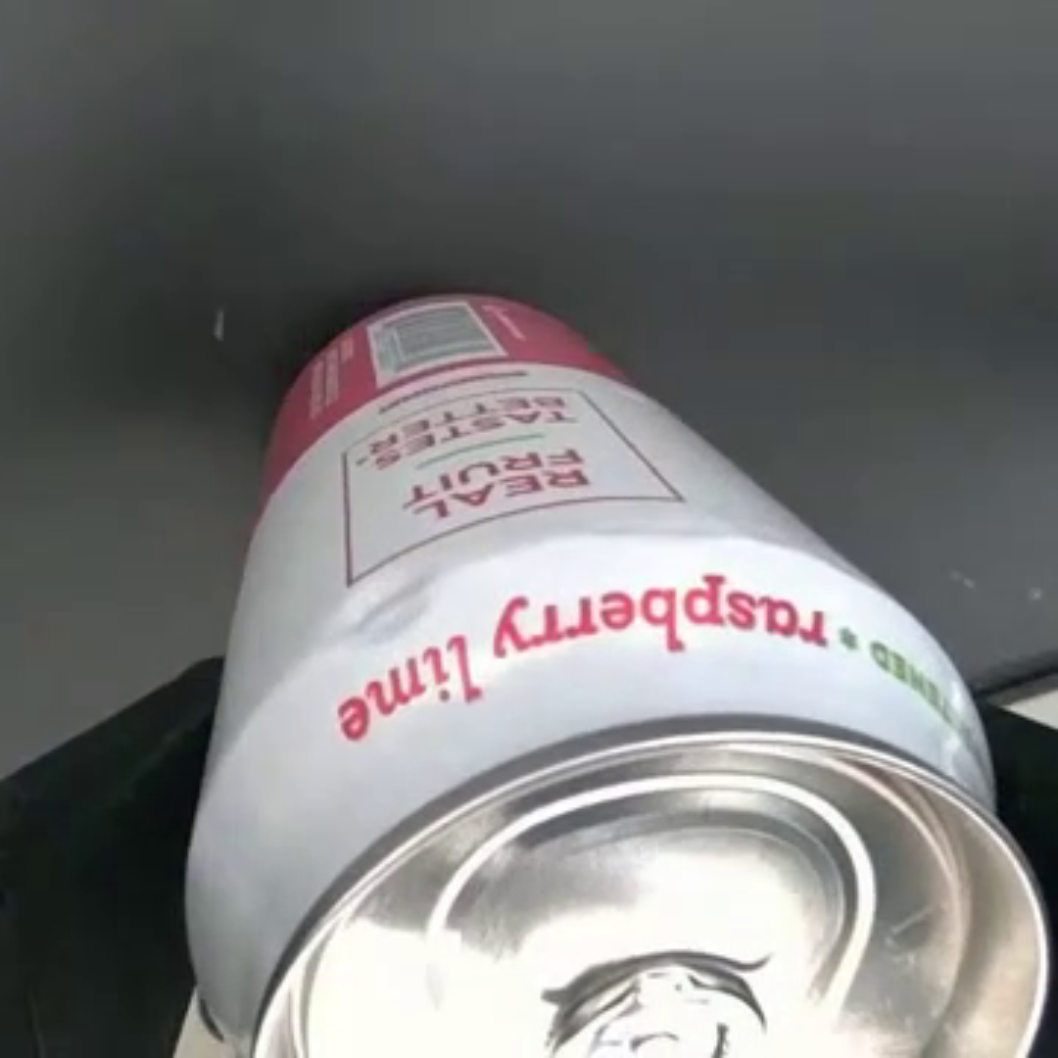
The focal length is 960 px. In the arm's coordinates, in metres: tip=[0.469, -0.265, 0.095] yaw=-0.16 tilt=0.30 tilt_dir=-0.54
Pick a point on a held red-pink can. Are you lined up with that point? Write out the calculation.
Held red-pink can: pixel (595, 706)
Spot straight below the gripper: (543, 704)
Gap right in the picture: about -0.012 m, after correcting for the viewing angle (in raw pixels, the point is right of the landing spot)
Gap up in the picture: about 0.029 m
Picture right, in the arm's axes = (cos(yaw), sin(yaw)) = (cos(-0.16), sin(-0.16)) = (0.987, -0.159)
Picture up, in the arm's axes = (-sin(yaw), cos(yaw)) = (0.159, 0.987)
Move = gap right * picture right + gap up * picture up = -0.012 * (0.987, -0.159) + 0.029 * (0.159, 0.987) = (-0.007, 0.031) m
New position = tip + move = (0.469, -0.265) + (-0.007, 0.031) = (0.462, -0.234) m
Distance to move = sqrt((-0.007)^2 + 0.031^2) = 0.032 m
Lined up (within 0.02 m)? 0.032 >= 0.02, so no
